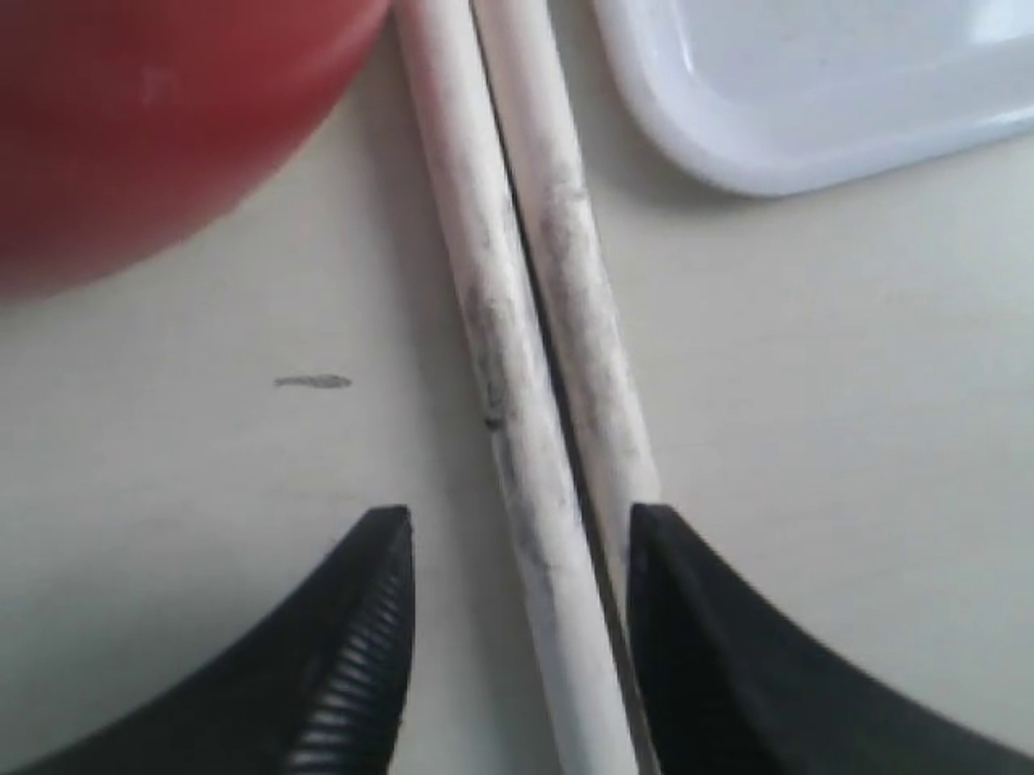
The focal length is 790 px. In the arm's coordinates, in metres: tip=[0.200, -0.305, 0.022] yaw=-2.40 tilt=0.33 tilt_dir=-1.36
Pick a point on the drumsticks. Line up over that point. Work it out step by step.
Drumsticks: at (488, 325)
Spot straight below the gripper: (491, 503)
Gap right in the picture ≈ -0.002 m
Gap up in the picture ≈ 0.035 m
Picture right, in the arm's axes = (cos(yaw), sin(yaw)) = (cos(-2.40), sin(-2.40)) = (-0.737, -0.675)
Picture up, in the arm's axes = (-sin(yaw), cos(yaw)) = (0.675, -0.737)
Move = gap right · picture right + gap up · picture up = -0.002 · (-0.737, -0.675) + 0.035 · (0.675, -0.737) = (0.025, -0.024) m
Target = tip + move = (0.200, -0.305) + (0.025, -0.024) = (0.225, -0.329) m
Length of the move = √(0.025² + (-0.024)²) = 0.035 m
Lined up to begin with (within 0.02 m)? 0.035 ≥ 0.02, so no
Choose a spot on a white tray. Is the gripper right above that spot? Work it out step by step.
White tray: at (810, 99)
Spot straight below the gripper: (491, 503)
Gap right in the picture ≈ 0.065 m
Gap up in the picture ≈ 0.080 m
Picture right, in the arm's axes = (cos(yaw), sin(yaw)) = (cos(-2.40), sin(-2.40)) = (-0.737, -0.675)
Picture up, in the arm's axes = (-sin(yaw), cos(yaw)) = (0.675, -0.737)
Move = gap right · picture right + gap up · picture up = 0.065 · (-0.737, -0.675) + 0.080 · (0.675, -0.737) = (0.006, -0.103) m
Target = tip + move = (0.200, -0.305) + (0.006, -0.103) = (0.206, -0.408) m
Length of the move = √(0.006² + (-0.103)²) = 0.103 m
Lined up (within 0.02 m)? 0.103 ≥ 0.02, so no
